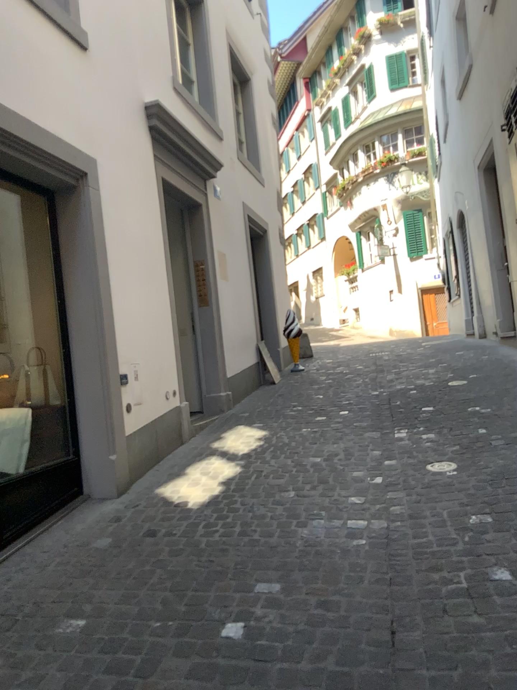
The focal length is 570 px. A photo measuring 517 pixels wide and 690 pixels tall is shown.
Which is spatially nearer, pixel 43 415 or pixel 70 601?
pixel 70 601

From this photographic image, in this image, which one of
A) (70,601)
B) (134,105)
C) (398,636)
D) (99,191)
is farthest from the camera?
(134,105)

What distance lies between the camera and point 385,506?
3.10 meters

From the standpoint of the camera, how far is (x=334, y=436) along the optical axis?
15.2ft

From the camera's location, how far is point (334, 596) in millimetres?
2289

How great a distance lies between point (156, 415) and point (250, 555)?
208 cm

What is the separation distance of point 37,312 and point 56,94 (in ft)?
4.68

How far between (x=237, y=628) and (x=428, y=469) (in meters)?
1.85

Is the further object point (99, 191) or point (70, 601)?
point (99, 191)

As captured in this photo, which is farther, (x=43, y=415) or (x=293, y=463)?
(x=293, y=463)

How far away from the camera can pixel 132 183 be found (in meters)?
4.54

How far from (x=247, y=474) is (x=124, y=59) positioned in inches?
136

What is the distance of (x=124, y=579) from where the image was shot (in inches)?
102

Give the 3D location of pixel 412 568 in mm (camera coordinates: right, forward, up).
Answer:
(646, 2426, -956)

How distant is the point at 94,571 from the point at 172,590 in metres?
0.49

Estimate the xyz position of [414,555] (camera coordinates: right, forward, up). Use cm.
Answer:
(69, 253, -94)

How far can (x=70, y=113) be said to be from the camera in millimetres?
3688

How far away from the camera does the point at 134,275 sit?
4445 millimetres

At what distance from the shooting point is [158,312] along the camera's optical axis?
483cm

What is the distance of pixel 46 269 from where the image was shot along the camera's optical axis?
4.04 m

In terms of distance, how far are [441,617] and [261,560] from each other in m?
0.86

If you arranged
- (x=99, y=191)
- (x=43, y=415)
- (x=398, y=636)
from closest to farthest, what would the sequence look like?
(x=398, y=636)
(x=43, y=415)
(x=99, y=191)

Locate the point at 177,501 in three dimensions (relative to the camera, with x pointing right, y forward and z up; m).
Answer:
(-0.50, 3.51, -0.97)
